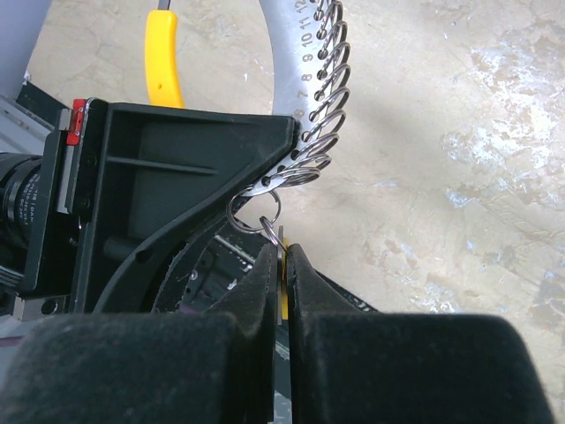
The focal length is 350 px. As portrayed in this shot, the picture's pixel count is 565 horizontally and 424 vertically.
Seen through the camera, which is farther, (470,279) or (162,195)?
(470,279)

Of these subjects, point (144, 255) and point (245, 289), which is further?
point (144, 255)

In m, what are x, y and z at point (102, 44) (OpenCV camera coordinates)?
(-0.234, -0.216, 0.431)

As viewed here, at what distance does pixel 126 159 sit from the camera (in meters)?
0.15

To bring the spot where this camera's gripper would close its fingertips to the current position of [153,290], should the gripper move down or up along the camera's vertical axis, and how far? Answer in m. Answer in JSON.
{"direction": "down", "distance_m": 0.018}

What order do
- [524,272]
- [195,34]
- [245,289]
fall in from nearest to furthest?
[245,289], [524,272], [195,34]

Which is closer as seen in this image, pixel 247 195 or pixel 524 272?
pixel 247 195

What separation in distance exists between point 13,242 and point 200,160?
11.6 centimetres

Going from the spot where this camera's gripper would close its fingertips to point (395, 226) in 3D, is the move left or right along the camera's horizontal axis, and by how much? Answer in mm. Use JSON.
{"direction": "right", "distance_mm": 112}

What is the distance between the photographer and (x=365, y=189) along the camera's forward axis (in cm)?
36.6

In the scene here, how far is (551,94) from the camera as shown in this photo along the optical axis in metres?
0.32

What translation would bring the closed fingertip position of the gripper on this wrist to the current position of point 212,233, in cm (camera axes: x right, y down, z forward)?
(-3.5, -0.8, 1.4)

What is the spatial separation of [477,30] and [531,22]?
0.04 m

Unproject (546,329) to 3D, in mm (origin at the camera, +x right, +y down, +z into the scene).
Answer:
(251, 110, 334)

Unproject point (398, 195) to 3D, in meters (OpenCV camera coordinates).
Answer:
(0.114, -0.022, 0.358)

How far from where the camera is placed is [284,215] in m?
0.39

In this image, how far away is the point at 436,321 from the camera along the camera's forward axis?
0.03 m

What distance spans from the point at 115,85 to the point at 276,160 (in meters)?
0.39

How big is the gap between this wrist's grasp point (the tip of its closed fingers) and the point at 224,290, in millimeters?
280

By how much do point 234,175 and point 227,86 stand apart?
0.958 ft

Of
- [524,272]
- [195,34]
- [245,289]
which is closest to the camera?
[245,289]

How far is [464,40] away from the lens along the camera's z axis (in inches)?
13.05

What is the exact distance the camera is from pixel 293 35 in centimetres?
13.3

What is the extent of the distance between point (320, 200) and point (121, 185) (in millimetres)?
252

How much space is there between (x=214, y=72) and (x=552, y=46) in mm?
337

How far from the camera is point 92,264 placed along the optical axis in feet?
0.47

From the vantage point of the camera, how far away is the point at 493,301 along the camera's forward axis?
0.34 meters
